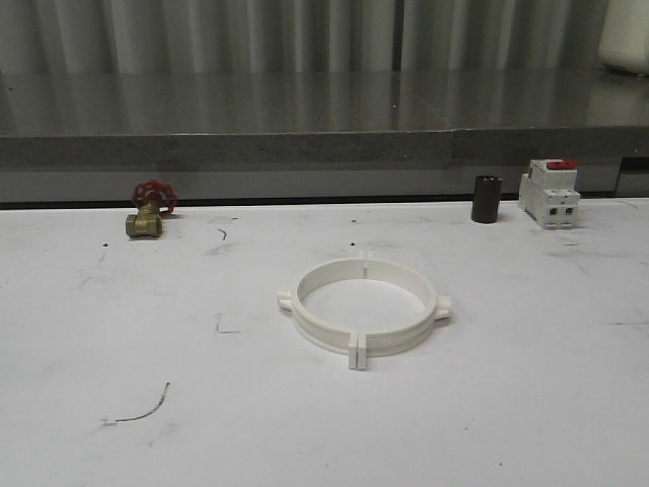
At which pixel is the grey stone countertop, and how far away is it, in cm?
(385, 118), 125.1 cm
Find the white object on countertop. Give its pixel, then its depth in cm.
(624, 45), 101.4 cm
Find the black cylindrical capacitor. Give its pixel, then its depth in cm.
(487, 190), 57.4 cm
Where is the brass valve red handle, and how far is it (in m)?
(156, 198), 0.599 m
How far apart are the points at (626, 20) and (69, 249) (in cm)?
110.7
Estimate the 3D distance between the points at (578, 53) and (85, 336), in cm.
134.6
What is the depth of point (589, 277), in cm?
47.7
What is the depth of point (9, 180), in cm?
65.0
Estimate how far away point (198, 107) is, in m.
1.290
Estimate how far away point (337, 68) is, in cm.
119.8
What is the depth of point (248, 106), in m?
1.307
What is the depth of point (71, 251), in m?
0.546
